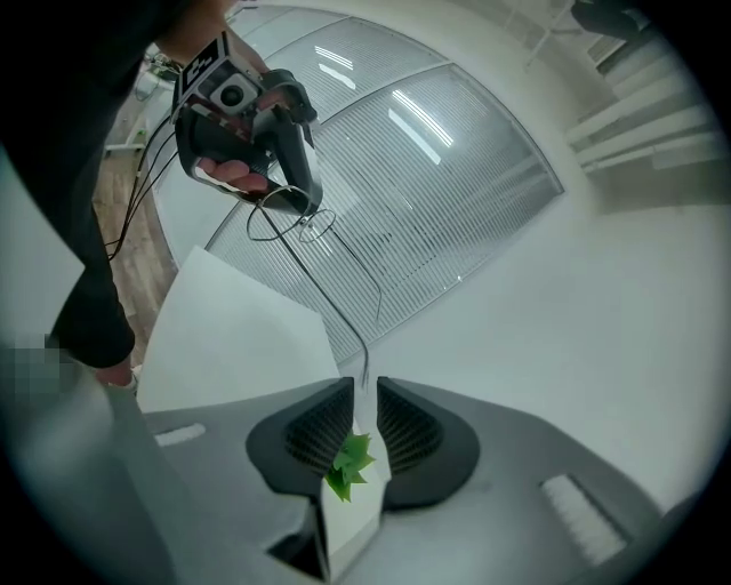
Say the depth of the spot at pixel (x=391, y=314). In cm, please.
Around 76.9 cm.
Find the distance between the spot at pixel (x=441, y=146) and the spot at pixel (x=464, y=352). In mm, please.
It's about 887 mm.
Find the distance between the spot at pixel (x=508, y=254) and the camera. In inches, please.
Looks like 24.6 in.
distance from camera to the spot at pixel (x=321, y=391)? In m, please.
Its depth is about 0.080 m.
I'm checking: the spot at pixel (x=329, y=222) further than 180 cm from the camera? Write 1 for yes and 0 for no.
0
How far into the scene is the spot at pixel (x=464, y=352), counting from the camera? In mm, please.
552 mm from the camera.
